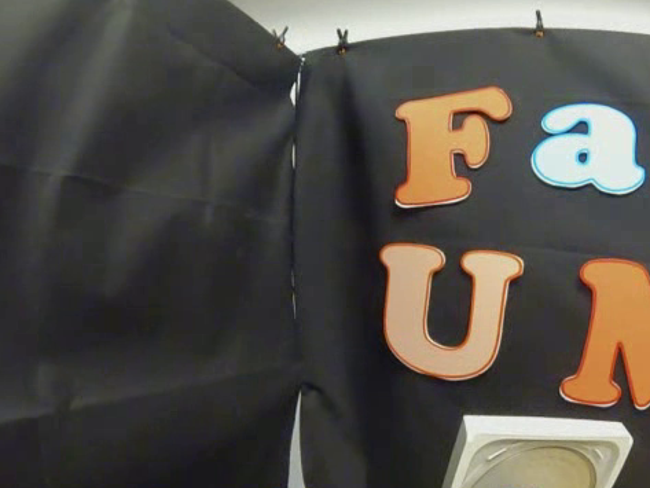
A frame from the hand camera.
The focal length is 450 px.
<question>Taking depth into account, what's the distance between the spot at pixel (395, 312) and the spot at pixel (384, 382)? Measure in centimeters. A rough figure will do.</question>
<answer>21</answer>
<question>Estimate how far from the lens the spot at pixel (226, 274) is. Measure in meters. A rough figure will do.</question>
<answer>0.94</answer>
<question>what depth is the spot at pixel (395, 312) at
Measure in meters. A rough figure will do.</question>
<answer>0.97</answer>
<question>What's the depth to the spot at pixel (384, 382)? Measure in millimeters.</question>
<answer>998</answer>
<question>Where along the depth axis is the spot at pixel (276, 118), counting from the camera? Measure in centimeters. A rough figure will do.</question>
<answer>115</answer>
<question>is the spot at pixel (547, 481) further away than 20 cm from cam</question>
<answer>yes</answer>
